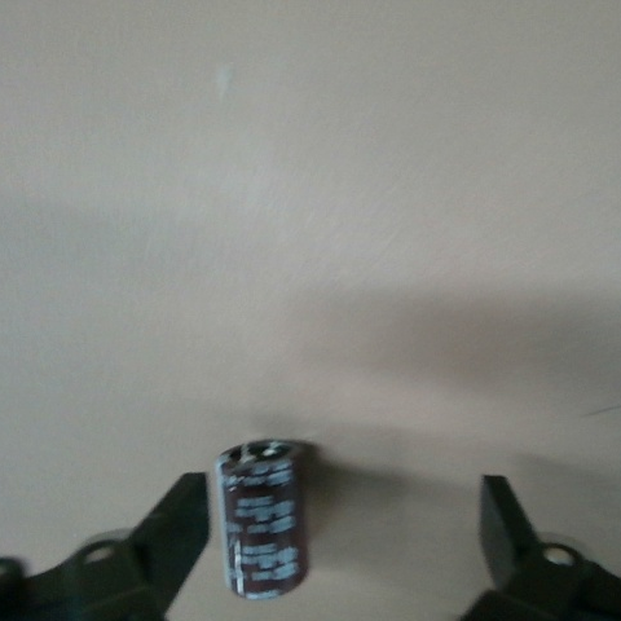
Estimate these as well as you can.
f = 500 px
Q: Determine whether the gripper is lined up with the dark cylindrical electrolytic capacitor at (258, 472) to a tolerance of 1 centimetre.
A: no
